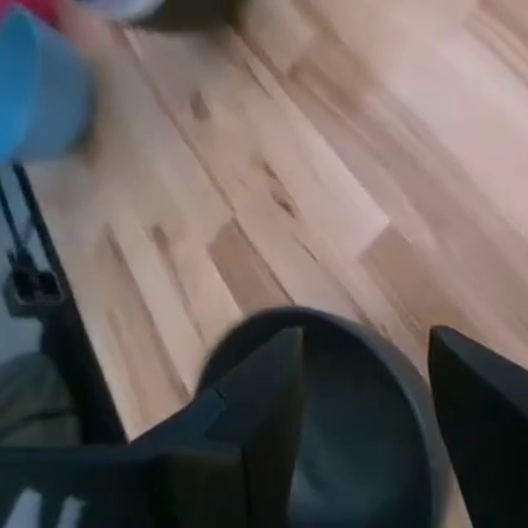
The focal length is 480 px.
Distance the end effector must still advance to come level with the black bowl at (371, 461)?
Answer: approx. 4.6in
Need the vertical delta between the gripper's pointing axis and the black bowl at (371, 461) in end-effector coordinates.
Answer: down: 5.6in
